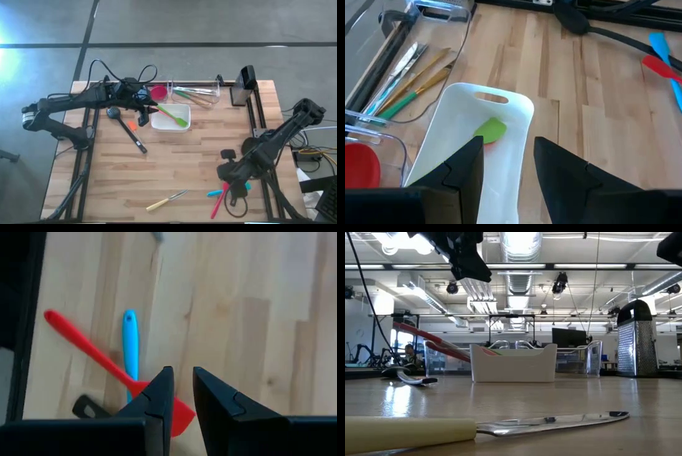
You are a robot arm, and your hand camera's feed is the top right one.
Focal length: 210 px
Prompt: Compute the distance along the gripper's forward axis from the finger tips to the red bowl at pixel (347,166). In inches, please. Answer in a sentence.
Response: Counting only the direction the gripper points, the red bowl at pixel (347,166) is ahead of the jaw tips by 5.1 inches.

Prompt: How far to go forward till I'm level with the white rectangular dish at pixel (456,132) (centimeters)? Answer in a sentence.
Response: The approach depth from the fingertips to the white rectangular dish at pixel (456,132) is about 23.6 centimeters.

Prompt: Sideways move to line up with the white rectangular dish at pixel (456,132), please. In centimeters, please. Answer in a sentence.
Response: With respect to the gripper tips, the lateral displacement of the white rectangular dish at pixel (456,132) is 7.0 centimeters to the left.

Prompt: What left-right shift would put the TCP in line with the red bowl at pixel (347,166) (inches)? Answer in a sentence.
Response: In the left-right direction, the red bowl at pixel (347,166) is displaced from the claw by 7.6 inches to the left.

